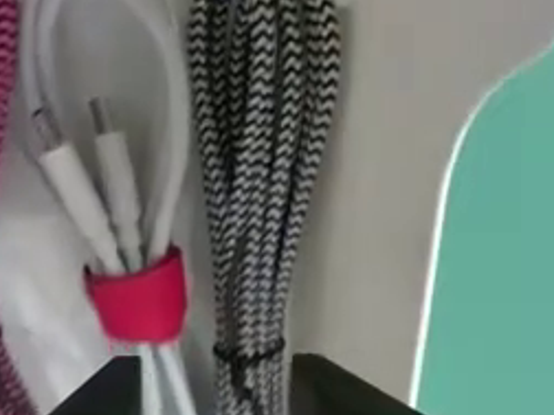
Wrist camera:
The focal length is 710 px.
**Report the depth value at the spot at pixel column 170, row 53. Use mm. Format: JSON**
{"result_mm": 142}

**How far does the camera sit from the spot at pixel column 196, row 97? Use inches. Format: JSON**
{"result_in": 5.5}

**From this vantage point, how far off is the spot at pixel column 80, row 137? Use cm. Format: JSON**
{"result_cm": 14.5}

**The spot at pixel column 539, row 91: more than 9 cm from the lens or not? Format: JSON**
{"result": true}

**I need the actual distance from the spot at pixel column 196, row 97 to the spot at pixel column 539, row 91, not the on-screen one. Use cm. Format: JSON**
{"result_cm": 8.6}

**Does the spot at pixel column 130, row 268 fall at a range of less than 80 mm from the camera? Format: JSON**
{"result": false}

